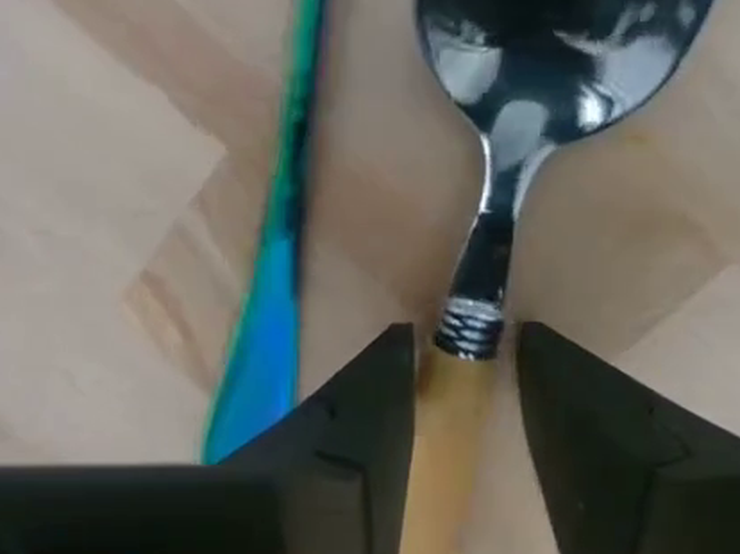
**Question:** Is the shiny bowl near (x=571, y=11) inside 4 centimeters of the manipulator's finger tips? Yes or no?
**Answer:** no

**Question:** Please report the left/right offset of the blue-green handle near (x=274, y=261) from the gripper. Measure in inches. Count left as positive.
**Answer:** +1.5

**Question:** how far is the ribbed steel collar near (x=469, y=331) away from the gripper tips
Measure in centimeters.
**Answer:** 0.7

